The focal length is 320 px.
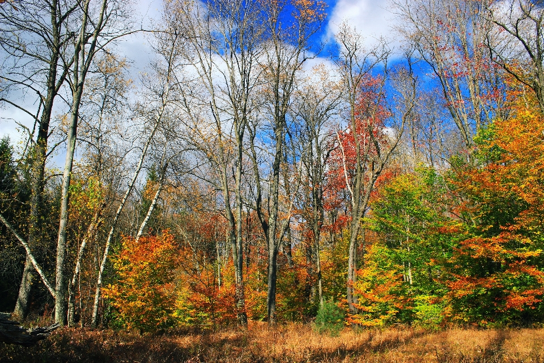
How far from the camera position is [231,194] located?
2150 cm

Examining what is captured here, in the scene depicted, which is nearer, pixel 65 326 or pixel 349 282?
pixel 65 326

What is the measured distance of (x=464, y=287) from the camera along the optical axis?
11492 mm

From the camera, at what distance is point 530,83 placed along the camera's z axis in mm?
11500

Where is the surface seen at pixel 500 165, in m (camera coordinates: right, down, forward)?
(8.26, -0.56, 11.47)

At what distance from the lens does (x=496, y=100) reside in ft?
55.6

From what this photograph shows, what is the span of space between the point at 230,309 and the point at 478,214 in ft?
35.0

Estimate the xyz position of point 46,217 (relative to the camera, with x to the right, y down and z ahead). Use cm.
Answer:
(-764, 122, 1077)

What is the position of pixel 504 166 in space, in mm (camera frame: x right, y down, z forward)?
(8312, -538, 11375)

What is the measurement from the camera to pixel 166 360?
18.8ft

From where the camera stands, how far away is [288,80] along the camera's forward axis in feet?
51.8

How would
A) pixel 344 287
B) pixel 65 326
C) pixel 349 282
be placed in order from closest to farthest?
1. pixel 65 326
2. pixel 349 282
3. pixel 344 287

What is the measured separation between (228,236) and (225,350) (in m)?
17.5

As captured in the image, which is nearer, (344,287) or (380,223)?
(380,223)

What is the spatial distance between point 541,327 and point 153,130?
1579 centimetres

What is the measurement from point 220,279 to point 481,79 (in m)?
17.8

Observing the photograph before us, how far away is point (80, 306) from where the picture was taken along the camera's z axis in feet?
32.7

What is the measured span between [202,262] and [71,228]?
869 centimetres

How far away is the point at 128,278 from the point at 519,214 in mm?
13710

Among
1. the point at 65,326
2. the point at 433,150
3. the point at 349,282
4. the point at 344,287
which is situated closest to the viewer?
the point at 65,326

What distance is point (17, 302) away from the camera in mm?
10750

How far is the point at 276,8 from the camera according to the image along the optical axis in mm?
15031
